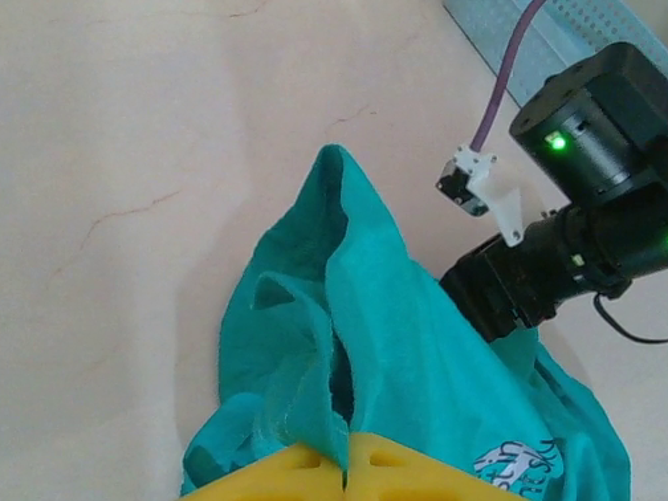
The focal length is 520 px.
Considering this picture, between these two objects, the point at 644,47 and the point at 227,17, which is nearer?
the point at 227,17

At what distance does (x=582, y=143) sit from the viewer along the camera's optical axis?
264mm

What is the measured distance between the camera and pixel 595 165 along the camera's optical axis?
0.27 m

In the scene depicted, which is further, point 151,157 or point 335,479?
point 151,157

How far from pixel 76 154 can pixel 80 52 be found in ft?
0.39

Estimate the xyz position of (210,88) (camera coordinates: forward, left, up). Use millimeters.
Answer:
(503, 119, 155)

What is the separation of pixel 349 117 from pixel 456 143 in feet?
0.41

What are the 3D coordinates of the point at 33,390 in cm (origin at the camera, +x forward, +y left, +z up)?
(32.3, 18.8, -8.8)

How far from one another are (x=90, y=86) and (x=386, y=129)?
0.28m

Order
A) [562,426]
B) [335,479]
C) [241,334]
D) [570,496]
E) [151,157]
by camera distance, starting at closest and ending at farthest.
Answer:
[335,479]
[570,496]
[241,334]
[562,426]
[151,157]

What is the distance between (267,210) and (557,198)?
33.3cm

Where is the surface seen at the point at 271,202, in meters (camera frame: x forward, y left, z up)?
(0.455, 0.055, 0.042)

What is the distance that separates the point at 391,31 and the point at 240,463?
536 mm

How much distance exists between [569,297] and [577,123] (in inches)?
4.87

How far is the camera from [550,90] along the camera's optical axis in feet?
0.95

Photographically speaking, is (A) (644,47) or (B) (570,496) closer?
(B) (570,496)

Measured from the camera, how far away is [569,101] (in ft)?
0.85

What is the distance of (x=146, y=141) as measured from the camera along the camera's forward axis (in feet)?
1.47

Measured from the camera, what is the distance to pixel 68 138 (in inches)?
16.78

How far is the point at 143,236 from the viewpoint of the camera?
40.1 centimetres

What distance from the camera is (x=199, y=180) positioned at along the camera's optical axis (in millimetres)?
444

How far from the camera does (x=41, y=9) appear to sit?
1.604 ft

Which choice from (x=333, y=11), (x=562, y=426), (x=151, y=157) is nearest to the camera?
(x=562, y=426)
